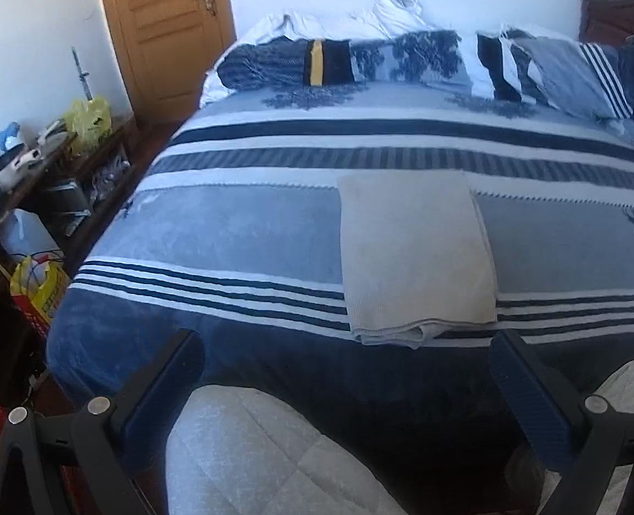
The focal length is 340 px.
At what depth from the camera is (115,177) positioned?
156.3 centimetres

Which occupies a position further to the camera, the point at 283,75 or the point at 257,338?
the point at 283,75

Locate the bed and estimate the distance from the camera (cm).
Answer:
[241, 243], 57.9 cm

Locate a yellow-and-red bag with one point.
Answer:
(40, 288)

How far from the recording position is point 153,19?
1.625 meters

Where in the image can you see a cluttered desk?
(10, 192)

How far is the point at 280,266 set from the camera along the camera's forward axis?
1.752 ft

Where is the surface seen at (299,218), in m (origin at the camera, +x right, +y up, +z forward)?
(-0.031, 0.069, 0.606)

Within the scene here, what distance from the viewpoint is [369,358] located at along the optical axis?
413 mm

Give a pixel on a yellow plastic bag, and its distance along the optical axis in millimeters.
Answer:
(86,125), 1225 millimeters

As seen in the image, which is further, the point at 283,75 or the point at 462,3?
the point at 462,3

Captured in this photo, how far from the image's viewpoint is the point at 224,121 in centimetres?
96.4

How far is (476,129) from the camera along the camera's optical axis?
774 mm

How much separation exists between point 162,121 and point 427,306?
2451 mm

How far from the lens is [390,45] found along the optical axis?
39.23 inches

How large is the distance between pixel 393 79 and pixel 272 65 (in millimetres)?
421

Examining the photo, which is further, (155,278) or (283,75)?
(283,75)

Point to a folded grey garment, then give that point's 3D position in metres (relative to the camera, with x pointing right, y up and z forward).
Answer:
(415, 257), at (0.142, -0.001, 0.477)

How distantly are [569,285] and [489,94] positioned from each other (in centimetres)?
80.0

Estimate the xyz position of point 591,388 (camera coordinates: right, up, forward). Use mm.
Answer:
(387, -201, 343)

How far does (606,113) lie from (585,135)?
163 millimetres

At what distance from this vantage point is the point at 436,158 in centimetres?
69.6
